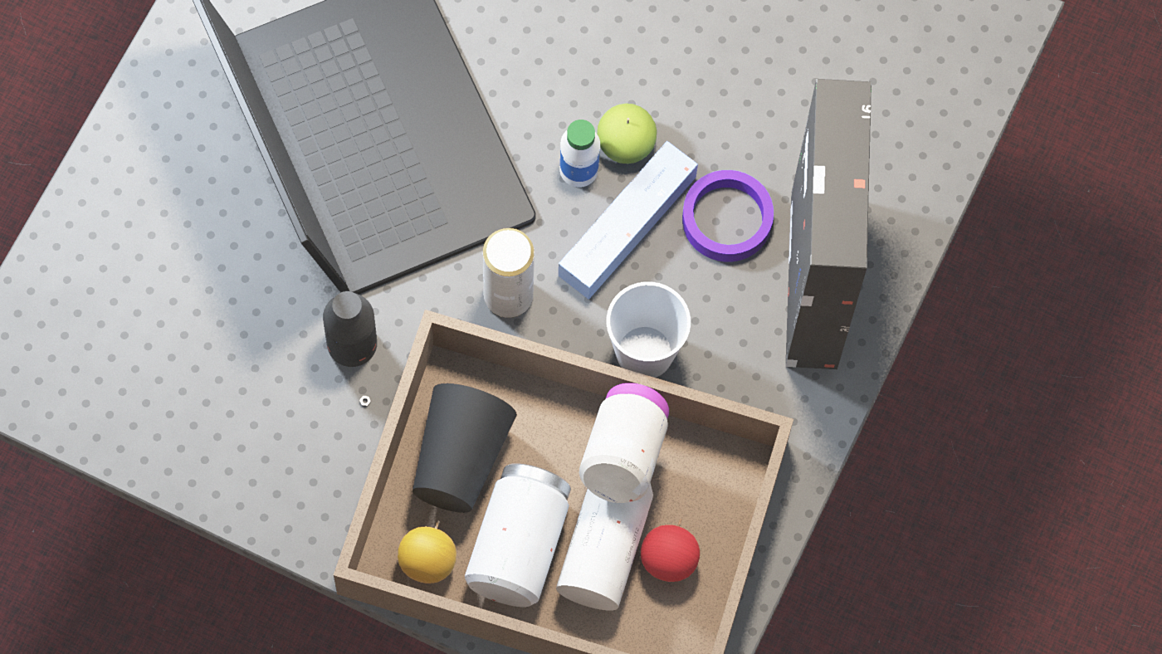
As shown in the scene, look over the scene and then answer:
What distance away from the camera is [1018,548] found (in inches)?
166.74

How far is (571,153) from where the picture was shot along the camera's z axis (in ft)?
11.41

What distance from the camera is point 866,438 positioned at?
168.54 inches

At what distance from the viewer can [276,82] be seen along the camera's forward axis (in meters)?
3.57

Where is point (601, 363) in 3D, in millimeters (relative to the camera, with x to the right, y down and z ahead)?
(21, 38, 3402)

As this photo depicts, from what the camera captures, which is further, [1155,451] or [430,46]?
[1155,451]

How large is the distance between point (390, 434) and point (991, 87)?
30.72 inches

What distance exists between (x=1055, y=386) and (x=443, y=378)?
3.741 ft

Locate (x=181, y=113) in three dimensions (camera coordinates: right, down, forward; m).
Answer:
(-0.435, -0.233, 3.568)

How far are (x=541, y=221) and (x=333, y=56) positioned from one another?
0.29 metres

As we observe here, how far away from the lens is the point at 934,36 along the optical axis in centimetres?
361.9

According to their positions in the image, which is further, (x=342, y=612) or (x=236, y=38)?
(x=342, y=612)

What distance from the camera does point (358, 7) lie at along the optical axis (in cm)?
360.3

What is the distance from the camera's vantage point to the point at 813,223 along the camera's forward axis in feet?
10.54

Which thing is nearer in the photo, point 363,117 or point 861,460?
point 363,117

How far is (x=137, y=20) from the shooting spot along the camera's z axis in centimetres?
446.0

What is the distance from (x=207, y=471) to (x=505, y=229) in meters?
0.41
